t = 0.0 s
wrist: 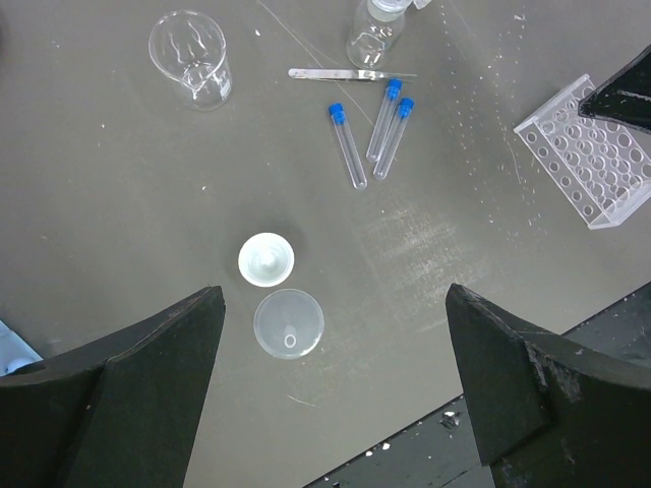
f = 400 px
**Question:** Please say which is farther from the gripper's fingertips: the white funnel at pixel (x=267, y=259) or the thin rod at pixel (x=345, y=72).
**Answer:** thin rod

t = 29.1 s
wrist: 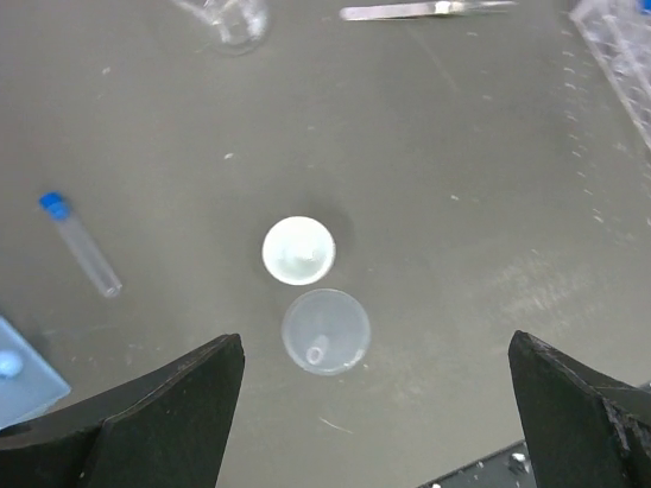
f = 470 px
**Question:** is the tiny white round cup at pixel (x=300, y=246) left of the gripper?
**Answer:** yes

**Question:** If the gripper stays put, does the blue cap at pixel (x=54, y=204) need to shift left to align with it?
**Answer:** no

